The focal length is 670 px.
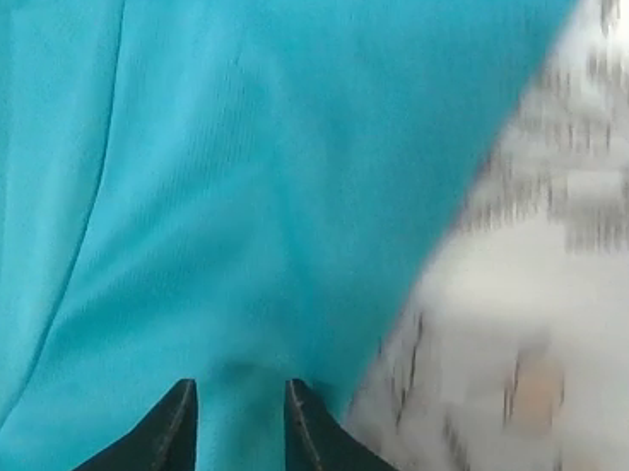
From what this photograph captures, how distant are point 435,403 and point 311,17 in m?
0.09

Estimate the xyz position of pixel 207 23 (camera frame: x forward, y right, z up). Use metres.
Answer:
(0.160, -0.025, 0.049)

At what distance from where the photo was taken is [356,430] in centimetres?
15.1

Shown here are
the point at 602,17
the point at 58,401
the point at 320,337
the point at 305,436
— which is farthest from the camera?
the point at 58,401

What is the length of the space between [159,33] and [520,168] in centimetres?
9.0

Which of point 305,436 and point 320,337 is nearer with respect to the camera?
point 305,436

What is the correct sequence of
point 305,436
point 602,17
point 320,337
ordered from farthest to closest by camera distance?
point 320,337
point 602,17
point 305,436

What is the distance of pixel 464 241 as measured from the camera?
0.14 metres

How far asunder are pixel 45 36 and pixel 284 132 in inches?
2.99

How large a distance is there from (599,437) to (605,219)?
4.2 centimetres

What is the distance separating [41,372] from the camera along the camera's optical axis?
0.18 metres

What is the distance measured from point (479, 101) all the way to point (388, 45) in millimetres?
22

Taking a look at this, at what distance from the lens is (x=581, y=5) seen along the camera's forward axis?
5.25 inches

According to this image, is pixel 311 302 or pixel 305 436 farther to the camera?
pixel 311 302

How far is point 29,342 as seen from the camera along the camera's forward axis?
0.18 m

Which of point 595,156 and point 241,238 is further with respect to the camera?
point 241,238

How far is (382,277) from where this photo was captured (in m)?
0.15

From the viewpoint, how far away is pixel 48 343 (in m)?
0.18

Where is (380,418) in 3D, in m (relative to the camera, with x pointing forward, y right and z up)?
(0.149, 0.015, -0.041)

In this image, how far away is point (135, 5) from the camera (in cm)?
16.8

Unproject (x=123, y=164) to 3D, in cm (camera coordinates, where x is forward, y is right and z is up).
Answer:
(16.9, -4.8, 1.8)

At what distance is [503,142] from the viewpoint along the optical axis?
139 millimetres

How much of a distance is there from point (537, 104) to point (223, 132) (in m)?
0.07
